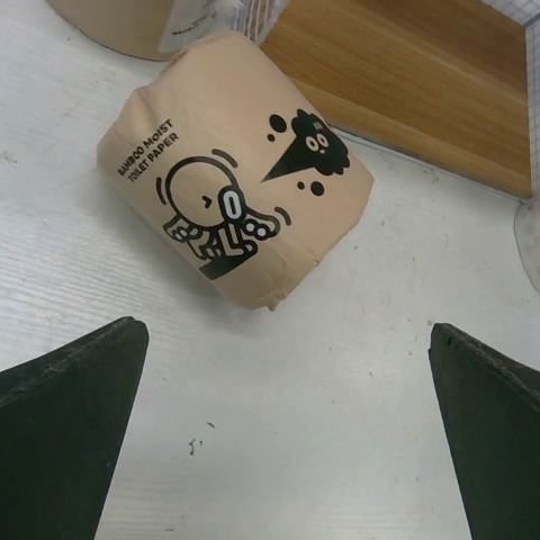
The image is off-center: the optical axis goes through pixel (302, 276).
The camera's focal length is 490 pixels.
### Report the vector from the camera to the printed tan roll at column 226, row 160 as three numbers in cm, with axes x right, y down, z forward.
(-3.4, -5.3, 22.1)

